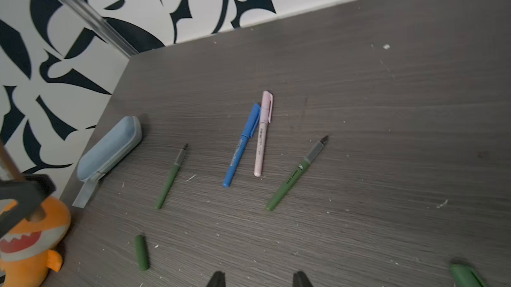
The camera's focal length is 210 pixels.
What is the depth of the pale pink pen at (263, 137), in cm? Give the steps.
Physical size ≈ 13.8 cm
Opposite edges: (259, 176), (268, 91)
Apparent size = sqrt((268 - 259)^2 + (176 - 91)^2) = 85 px
Distance from the camera = focal length * physical size / apparent size = 210 * 13.8 / 85 = 34.1 cm
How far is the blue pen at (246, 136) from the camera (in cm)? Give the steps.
Physical size ≈ 13.7 cm
Opposite edges: (226, 186), (259, 105)
Apparent size = sqrt((259 - 226)^2 + (186 - 105)^2) = 87 px
Distance from the camera = focal length * physical size / apparent size = 210 * 13.7 / 87 = 33.1 cm
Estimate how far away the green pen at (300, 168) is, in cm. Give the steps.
Physical size ≈ 12.3 cm
Opposite edges: (268, 209), (327, 135)
Apparent size = sqrt((327 - 268)^2 + (209 - 135)^2) = 95 px
Distance from the camera = focal length * physical size / apparent size = 210 * 12.3 / 95 = 27.2 cm
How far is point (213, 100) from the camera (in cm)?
43.5
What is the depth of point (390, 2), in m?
0.332
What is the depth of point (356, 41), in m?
0.332
